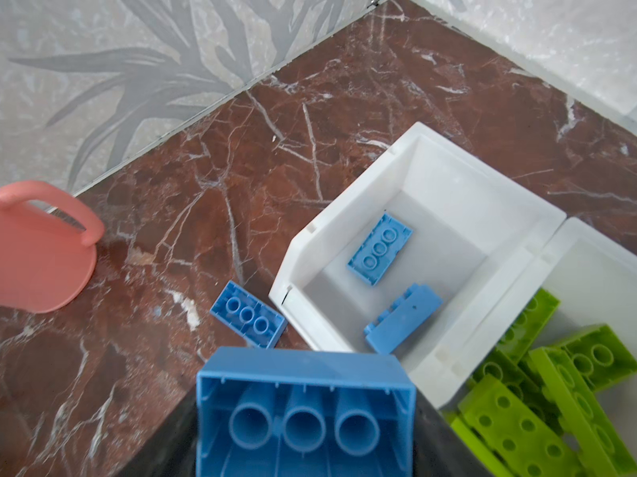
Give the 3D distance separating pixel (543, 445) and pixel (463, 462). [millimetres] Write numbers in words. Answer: one hundred sixty-seven millimetres
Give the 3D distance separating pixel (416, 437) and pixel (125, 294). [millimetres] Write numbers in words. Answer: three hundred seven millimetres
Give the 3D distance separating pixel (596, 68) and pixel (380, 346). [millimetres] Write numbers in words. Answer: three hundred eighty-nine millimetres
